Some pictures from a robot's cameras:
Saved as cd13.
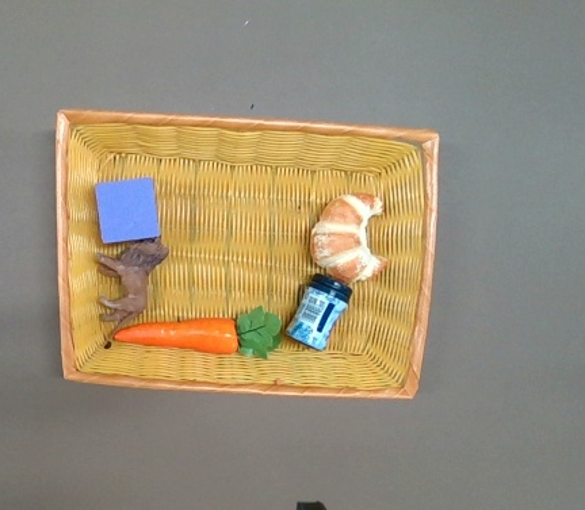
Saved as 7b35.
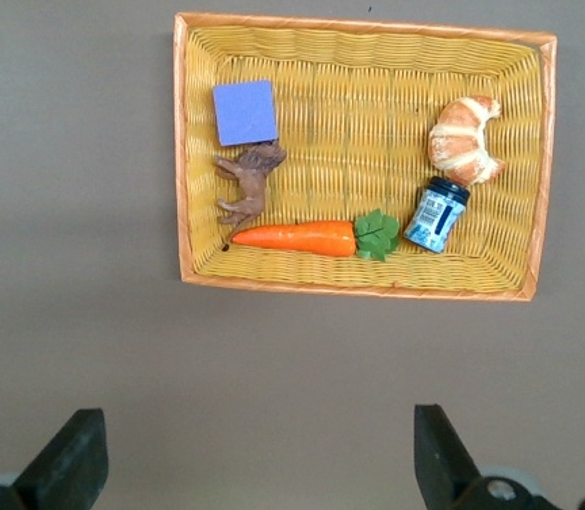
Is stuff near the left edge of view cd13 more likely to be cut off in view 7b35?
no
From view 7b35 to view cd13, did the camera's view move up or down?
up
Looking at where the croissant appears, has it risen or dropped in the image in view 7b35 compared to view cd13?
risen
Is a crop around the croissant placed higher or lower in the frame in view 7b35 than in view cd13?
higher
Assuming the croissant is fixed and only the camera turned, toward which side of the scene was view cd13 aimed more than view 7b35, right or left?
right
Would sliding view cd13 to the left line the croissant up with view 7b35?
no
